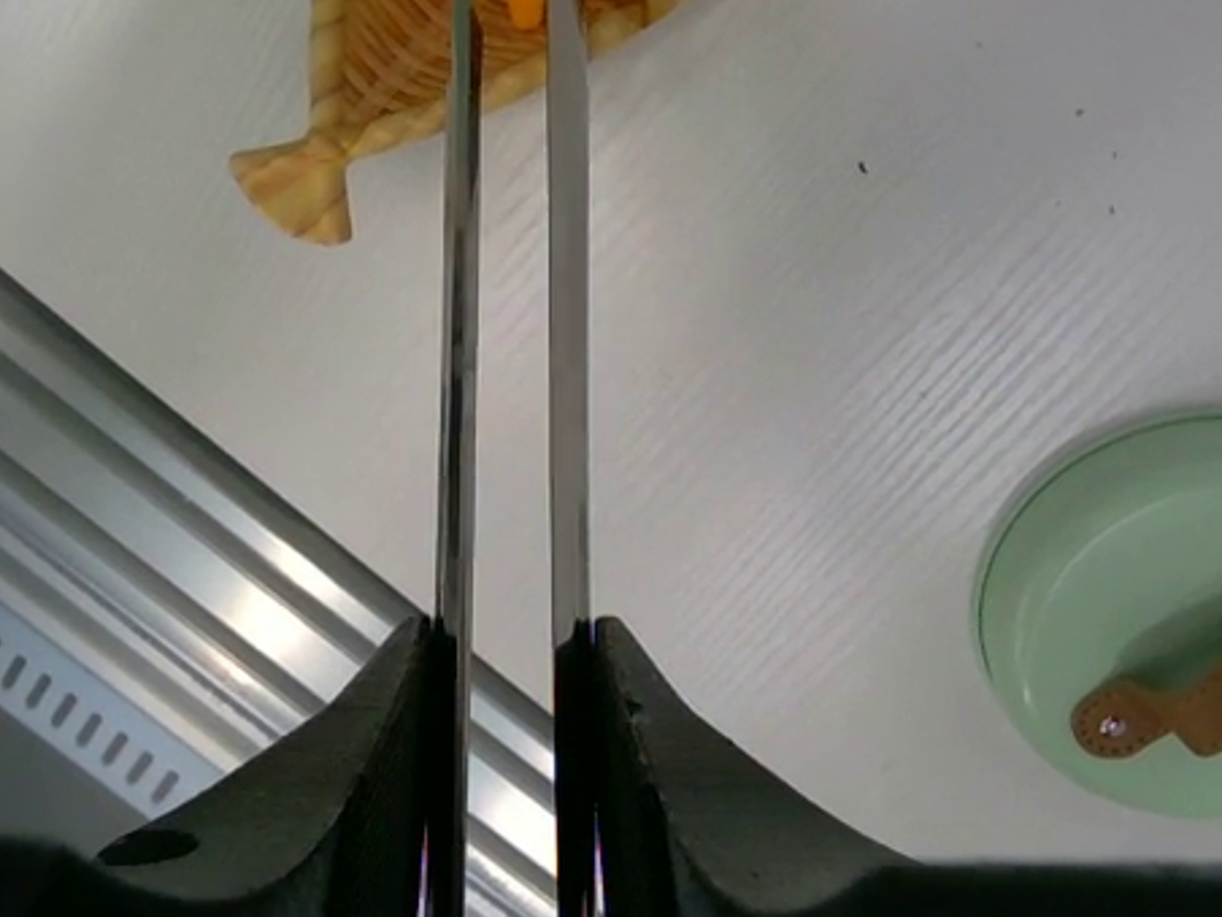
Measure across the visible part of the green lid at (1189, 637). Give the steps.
Physical span ≈ 10.4 cm
Edges: (1189, 420), (1189, 815)
Apparent span = 815 − 420 = 395 px
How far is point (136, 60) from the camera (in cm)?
28.8
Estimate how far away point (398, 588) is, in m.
0.328
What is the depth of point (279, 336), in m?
0.307
